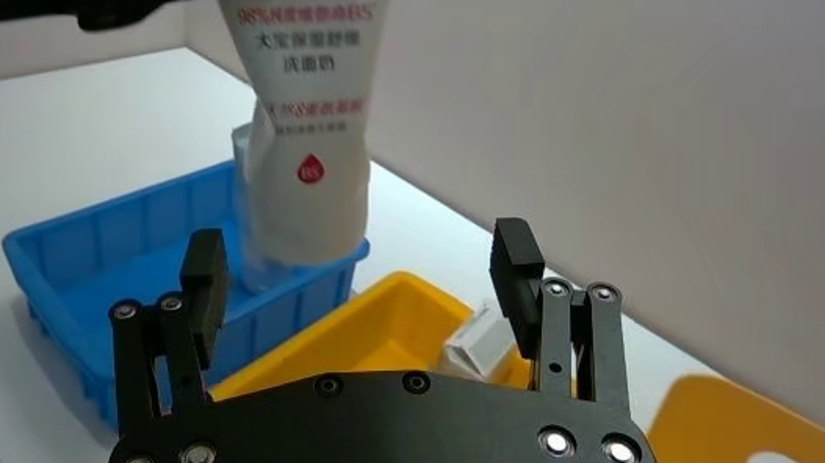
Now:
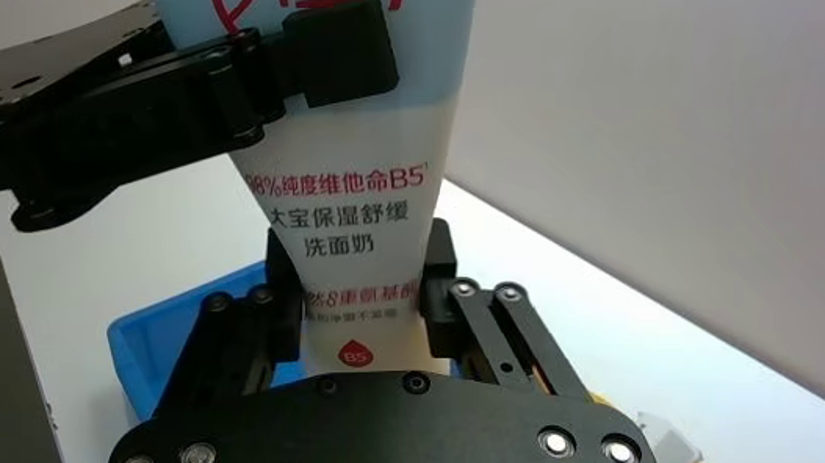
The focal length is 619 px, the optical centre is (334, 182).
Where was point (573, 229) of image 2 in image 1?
[435, 173]
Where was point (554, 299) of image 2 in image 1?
[417, 231]
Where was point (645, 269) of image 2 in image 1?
[491, 208]
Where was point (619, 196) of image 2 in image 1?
[475, 144]
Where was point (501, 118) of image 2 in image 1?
[379, 71]
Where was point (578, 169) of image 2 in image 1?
[442, 120]
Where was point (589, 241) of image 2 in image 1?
[447, 184]
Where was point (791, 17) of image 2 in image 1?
[615, 1]
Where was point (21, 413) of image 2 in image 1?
out of view
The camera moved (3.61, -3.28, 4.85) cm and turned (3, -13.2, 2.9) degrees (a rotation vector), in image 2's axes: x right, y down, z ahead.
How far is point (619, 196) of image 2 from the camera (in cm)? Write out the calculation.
Same point in image 1: (475, 144)
Lens distortion: small
Without the rotation = (475, 144) rotated by (-3, 13.2, -2.9) degrees = (634, 163)
Shift in y = 163 - 196 = -33 px
Pixels from centre = 163 - 182 = -19 px
Depth = (focal length * move down - pixels from centre * move ahead) / shift = (619 * (-3.28) - (-19) * 4.85) / (-33) = (-2030.32 - (-92.15)) / (-33) = -1938.17 / (-33) = 58.7 cm
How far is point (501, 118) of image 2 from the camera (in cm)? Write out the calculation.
Same point in image 1: (379, 71)
Lens distortion: small
Without the rotation = (379, 71) rotated by (-3, 13.2, -2.9) degrees = (521, 94)
Shift in y = 94 - 118 = -24 px
Pixels from centre = 94 - 182 = -88 px
Depth = (focal length * move down - pixels from centre * move ahead) / shift = (619 * (-3.28) - (-88) * 4.85) / (-24) = (-2030.32 - (-426.8)) / (-24) = -1603.52 / (-24) = 66.8 cm
